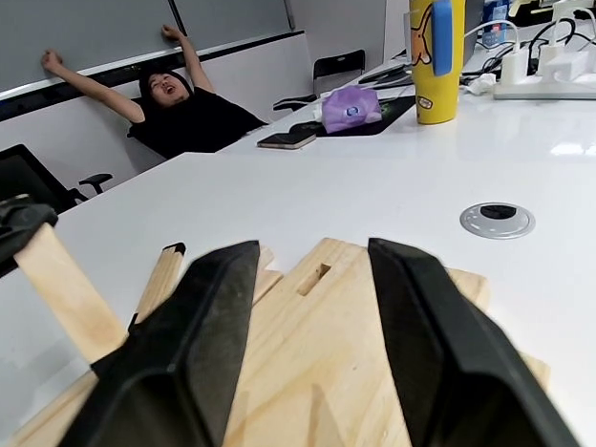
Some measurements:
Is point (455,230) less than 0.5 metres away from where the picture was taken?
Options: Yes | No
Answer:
Yes
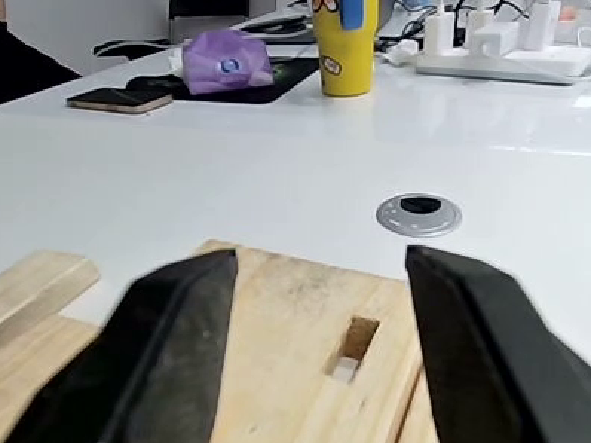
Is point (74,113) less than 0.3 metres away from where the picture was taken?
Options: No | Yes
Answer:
No
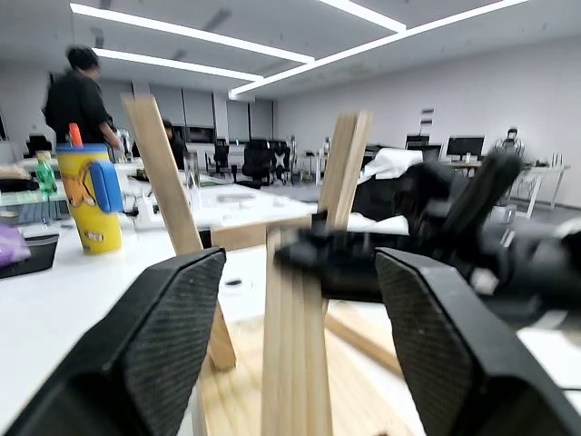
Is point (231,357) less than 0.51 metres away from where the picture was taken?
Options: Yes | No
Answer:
Yes
